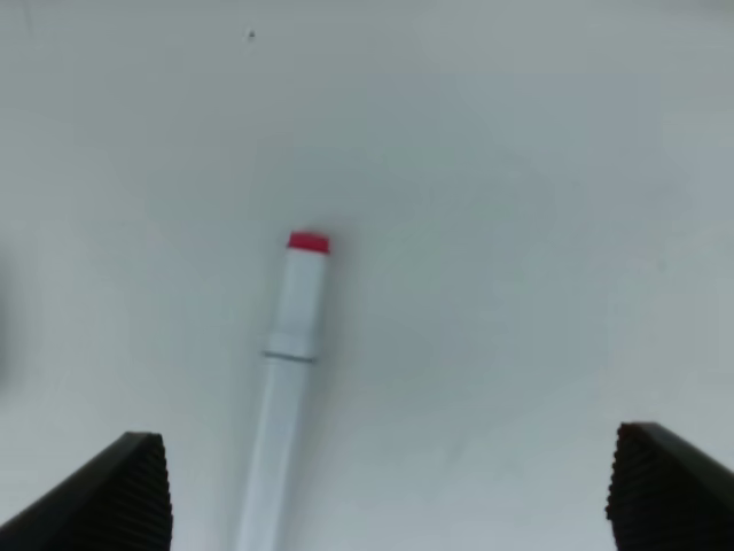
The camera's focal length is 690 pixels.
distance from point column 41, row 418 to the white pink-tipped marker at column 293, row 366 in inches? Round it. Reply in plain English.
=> The Euclidean distance from point column 41, row 418 to the white pink-tipped marker at column 293, row 366 measures 3 in.
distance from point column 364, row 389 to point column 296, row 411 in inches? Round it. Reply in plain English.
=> The Euclidean distance from point column 364, row 389 to point column 296, row 411 measures 1 in.
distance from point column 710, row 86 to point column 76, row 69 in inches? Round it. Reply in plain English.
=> The Euclidean distance from point column 710, row 86 to point column 76, row 69 measures 8 in.
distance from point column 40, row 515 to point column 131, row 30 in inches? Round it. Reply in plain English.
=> The Euclidean distance from point column 40, row 515 to point column 131, row 30 measures 6 in.
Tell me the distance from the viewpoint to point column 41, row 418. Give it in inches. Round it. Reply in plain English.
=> The camera is separated from point column 41, row 418 by 8 in.
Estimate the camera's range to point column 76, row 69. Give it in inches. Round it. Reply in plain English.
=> Point column 76, row 69 appears at a camera distance of 8 in.
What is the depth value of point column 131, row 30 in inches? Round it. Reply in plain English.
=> The picture puts point column 131, row 30 at a depth of 8 in.
